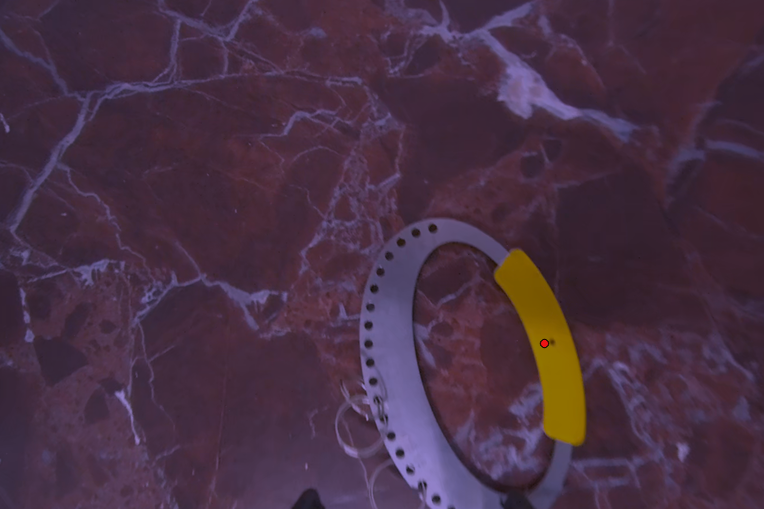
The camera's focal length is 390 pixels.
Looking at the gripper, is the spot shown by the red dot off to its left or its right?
Right.
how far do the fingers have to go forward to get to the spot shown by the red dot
81 mm.
